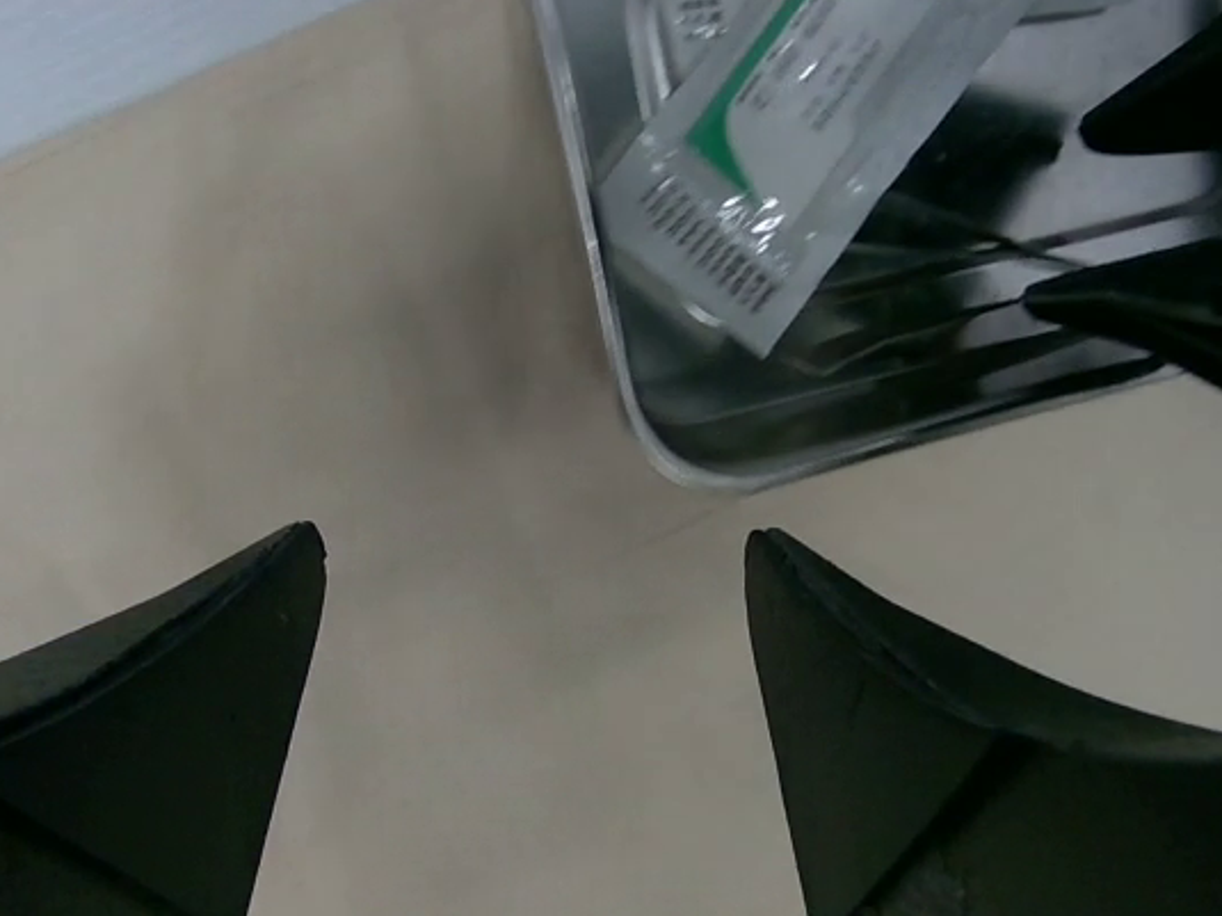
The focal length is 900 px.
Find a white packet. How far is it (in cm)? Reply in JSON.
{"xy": [761, 167], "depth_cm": 23.5}
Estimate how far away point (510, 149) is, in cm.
23.0
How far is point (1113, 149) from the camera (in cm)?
23.9
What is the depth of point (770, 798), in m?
0.276
